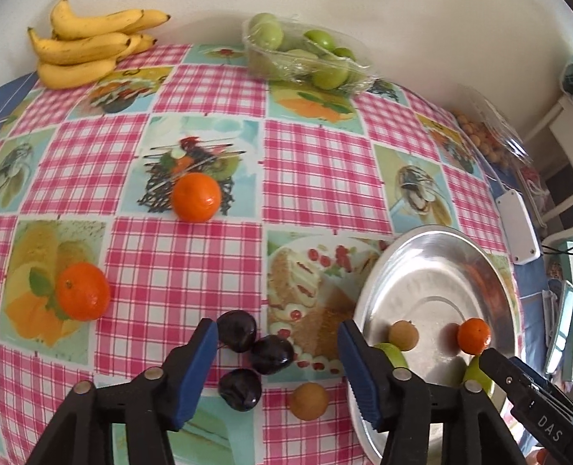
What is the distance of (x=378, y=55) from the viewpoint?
0.347 m

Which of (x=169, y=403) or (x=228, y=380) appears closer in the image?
(x=169, y=403)

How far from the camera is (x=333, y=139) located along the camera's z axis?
0.263 meters

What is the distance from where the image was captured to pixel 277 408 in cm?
14.5

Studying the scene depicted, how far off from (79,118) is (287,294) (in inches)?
11.86

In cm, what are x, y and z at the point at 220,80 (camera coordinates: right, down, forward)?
(-7.9, -19.3, 27.5)

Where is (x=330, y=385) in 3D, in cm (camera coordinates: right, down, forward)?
(3.3, 10.9, 16.0)

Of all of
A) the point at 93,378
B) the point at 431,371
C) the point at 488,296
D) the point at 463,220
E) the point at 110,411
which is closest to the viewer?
the point at 110,411

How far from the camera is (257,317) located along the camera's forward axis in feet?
0.559

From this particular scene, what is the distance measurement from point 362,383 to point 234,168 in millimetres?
192

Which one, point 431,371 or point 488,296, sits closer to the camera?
point 431,371

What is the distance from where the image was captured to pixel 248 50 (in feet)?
0.837

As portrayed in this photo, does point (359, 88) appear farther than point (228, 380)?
Yes

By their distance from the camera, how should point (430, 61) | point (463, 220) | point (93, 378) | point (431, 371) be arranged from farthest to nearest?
point (430, 61)
point (463, 220)
point (431, 371)
point (93, 378)

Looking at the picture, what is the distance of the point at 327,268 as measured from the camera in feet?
0.648

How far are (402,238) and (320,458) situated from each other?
0.181 metres

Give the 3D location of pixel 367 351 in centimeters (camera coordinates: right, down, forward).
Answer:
(3.1, 4.4, 8.6)

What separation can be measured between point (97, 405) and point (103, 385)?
11.2cm

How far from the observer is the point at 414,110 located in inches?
14.27

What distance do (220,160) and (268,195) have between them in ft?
0.183

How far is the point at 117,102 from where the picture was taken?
8.79 inches

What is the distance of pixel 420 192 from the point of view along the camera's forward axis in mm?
267

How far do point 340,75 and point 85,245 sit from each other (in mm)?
331
